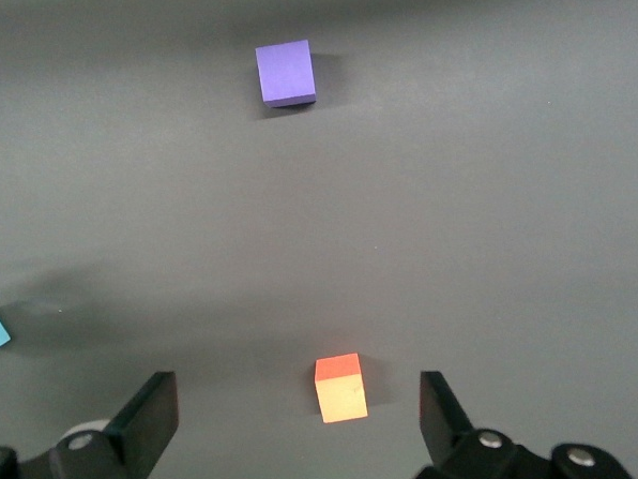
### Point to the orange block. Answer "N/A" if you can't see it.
x=339, y=388

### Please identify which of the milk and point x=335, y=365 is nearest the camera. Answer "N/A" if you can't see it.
N/A

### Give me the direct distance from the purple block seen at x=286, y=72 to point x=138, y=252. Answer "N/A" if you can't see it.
31.5 centimeters

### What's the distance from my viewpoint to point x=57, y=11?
51.7 centimeters

